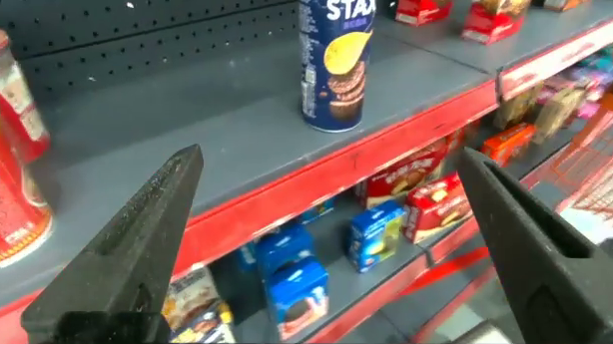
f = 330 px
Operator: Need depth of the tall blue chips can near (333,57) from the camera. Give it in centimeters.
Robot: 28.0
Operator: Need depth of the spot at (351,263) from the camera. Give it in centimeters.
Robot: 66.2
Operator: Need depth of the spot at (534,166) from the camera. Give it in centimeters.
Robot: 92.1
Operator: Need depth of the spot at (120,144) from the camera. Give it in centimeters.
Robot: 32.0
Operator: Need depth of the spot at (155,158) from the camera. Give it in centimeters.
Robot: 30.3
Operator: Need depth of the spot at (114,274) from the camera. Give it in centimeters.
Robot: 7.0
